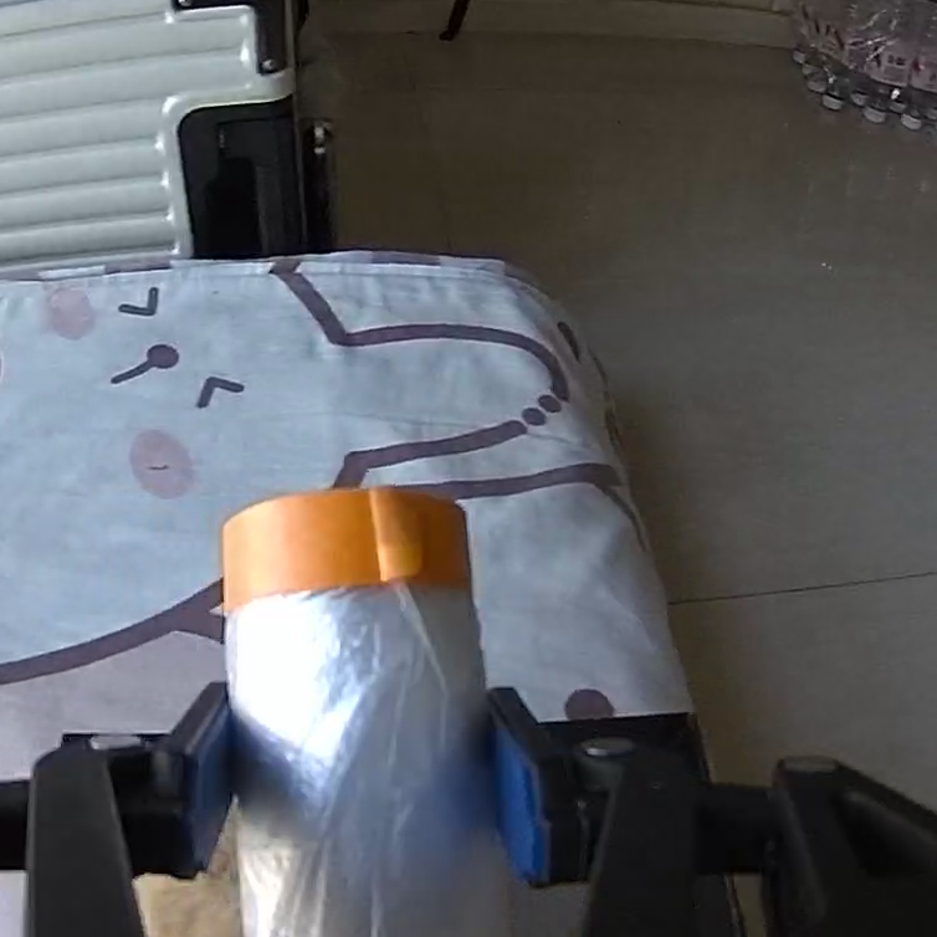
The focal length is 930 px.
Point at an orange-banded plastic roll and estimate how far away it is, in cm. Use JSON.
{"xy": [365, 846], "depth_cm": 10.5}
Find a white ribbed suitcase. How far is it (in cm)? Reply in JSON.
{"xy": [76, 90], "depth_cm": 46.5}
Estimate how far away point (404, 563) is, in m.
0.121
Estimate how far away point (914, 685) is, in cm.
53.3
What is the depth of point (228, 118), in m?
0.491
